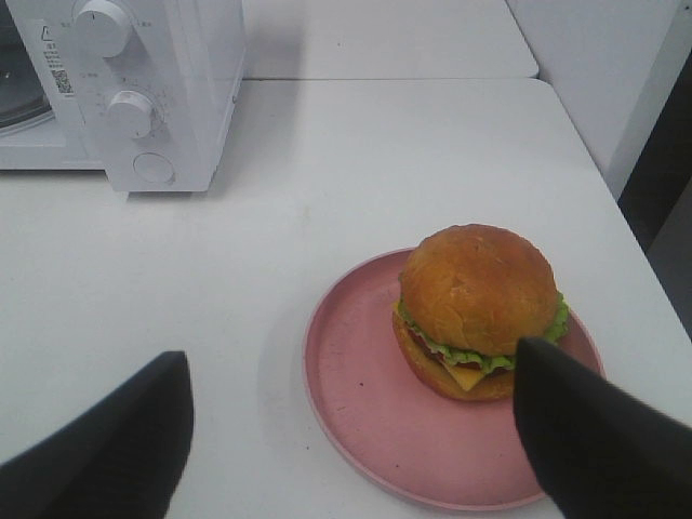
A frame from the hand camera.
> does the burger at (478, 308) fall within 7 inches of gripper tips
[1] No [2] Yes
1
